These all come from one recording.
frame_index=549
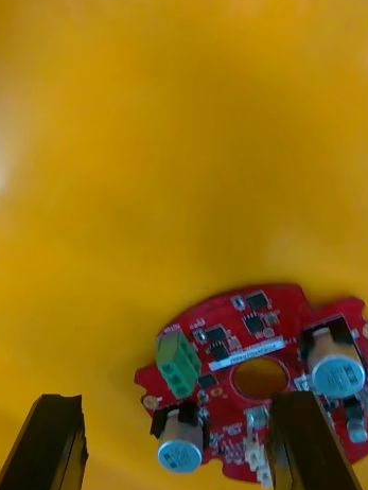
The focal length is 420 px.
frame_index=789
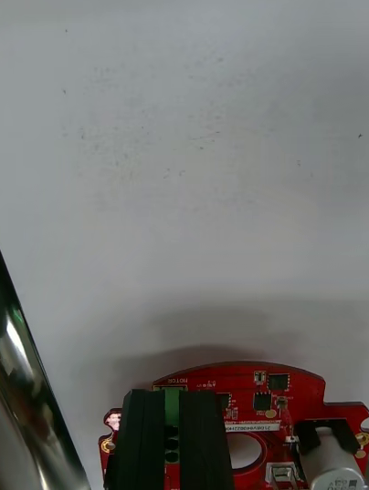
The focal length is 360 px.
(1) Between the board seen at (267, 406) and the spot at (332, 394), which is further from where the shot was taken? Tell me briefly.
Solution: The spot at (332, 394), I'd say.
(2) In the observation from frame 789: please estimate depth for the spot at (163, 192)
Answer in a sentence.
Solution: The camera is 3.8 in from the spot at (163, 192).
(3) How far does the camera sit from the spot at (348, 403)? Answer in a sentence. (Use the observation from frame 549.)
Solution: I'd estimate 5.9 in.
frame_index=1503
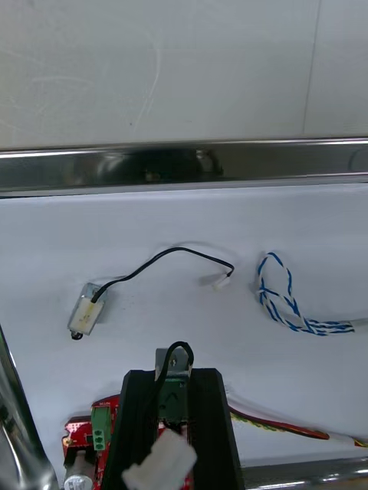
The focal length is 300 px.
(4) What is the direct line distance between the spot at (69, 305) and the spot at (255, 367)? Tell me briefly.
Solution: Estimated: 4.2 in.
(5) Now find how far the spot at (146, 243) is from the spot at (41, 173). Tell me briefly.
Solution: Best guess: 2.1 in.
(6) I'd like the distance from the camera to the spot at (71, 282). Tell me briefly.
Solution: Roughly 5.4 in from the viewpoint.
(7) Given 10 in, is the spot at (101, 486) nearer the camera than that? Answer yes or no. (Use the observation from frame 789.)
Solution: yes
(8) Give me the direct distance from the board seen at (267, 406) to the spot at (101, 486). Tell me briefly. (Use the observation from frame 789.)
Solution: Roughly 3.4 in in a straight line.
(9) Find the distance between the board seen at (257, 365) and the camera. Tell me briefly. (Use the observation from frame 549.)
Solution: Maybe 6.1 in.
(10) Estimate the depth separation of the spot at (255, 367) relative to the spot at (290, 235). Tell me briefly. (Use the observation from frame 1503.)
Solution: by 1.3 in
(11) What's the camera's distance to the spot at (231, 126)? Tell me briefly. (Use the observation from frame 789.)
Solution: 3.6 in from the camera.
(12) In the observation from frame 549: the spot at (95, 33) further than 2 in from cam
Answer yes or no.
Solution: yes
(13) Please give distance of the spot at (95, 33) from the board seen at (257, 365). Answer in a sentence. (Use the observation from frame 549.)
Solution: The distance is about 4.7 in.
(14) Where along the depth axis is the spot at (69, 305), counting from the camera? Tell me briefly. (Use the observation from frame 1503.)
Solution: Approximately 5.6 in.
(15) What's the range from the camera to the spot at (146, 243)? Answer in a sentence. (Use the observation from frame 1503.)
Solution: The camera is 5.2 in from the spot at (146, 243).
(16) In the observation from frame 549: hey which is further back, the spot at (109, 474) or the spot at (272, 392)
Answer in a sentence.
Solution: The spot at (109, 474) sits farther back.
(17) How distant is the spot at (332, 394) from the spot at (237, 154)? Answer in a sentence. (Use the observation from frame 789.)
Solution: My estimate is 4.1 in.
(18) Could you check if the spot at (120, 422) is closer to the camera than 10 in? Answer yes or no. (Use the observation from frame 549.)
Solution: yes
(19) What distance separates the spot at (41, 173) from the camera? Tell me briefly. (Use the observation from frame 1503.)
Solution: Maybe 3.5 in.
